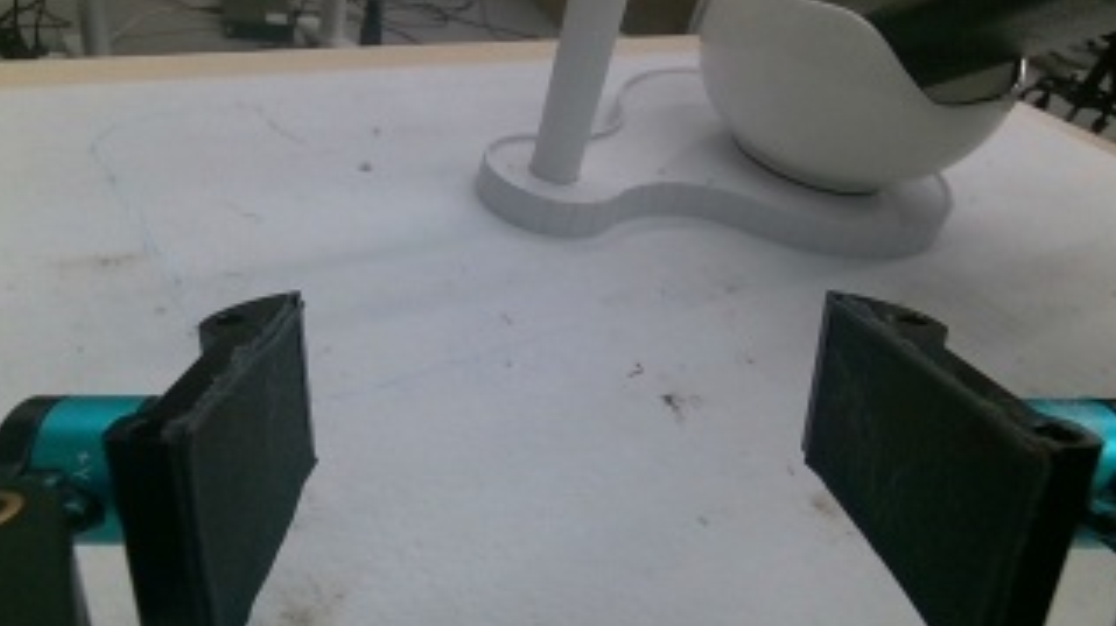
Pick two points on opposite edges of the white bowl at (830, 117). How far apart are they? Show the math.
Real span ≈ 12.5 cm
Edges: (710, 0), (998, 119)
Span in the image = √((998 - 710)² + (119 - 0)²) = 312 px
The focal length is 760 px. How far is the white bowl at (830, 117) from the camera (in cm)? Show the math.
Distance = focal length · real span / span in the image = 760 · 12.5 / 312 = 30.4 cm
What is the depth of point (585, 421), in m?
0.218
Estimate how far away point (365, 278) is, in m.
0.250
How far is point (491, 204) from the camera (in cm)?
29.7
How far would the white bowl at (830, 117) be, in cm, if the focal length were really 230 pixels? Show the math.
Distance = focal length · real span / span in the image = 230 · 12.5 / 312 = 9.2 cm
